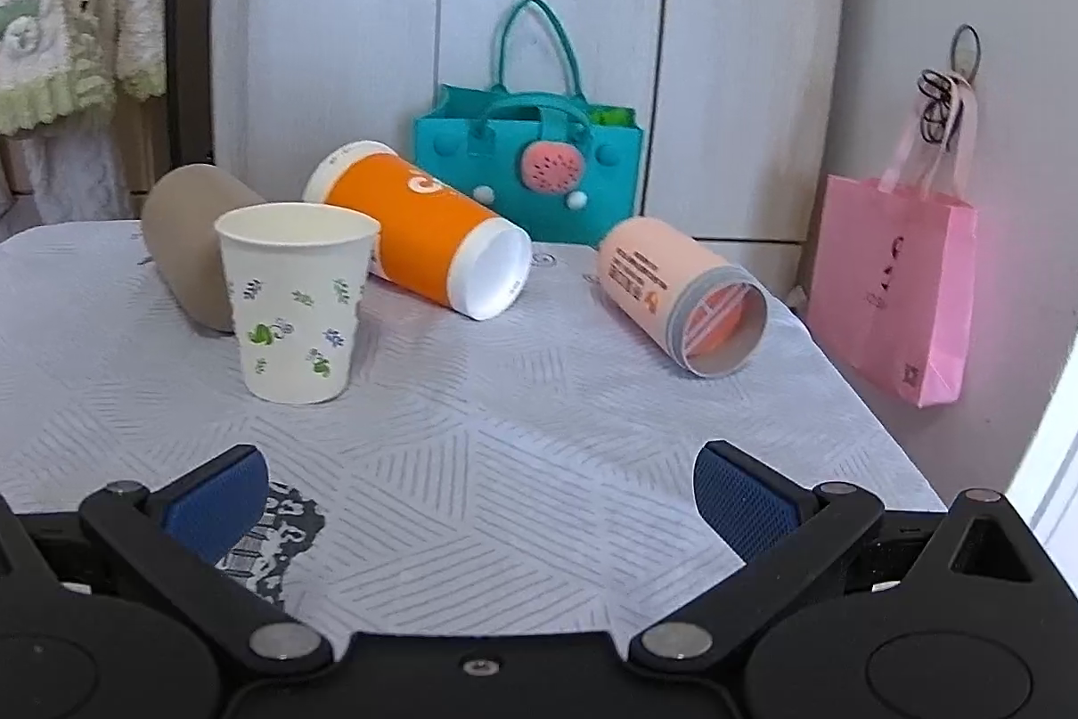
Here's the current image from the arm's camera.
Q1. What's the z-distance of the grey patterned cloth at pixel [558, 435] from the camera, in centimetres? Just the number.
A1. 29

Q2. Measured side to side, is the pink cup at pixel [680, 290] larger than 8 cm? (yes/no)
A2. No

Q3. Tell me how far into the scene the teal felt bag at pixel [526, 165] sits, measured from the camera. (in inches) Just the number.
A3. 32

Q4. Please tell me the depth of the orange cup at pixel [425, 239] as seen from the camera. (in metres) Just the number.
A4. 0.38

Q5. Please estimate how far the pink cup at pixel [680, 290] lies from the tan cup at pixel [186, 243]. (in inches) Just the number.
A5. 10

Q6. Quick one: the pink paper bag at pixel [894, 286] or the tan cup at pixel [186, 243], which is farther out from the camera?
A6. pink paper bag

